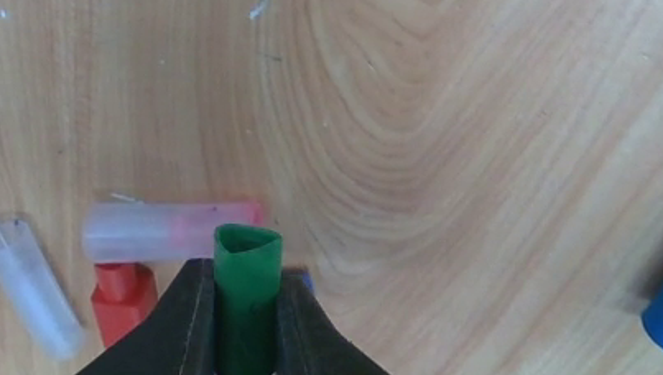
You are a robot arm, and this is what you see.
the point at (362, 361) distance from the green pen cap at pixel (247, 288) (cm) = 3.5
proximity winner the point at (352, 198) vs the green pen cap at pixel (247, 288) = green pen cap at pixel (247, 288)
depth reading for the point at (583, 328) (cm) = 17.2
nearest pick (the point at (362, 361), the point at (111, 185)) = point at (362, 361)
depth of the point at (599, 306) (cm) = 16.6
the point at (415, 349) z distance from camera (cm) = 18.1
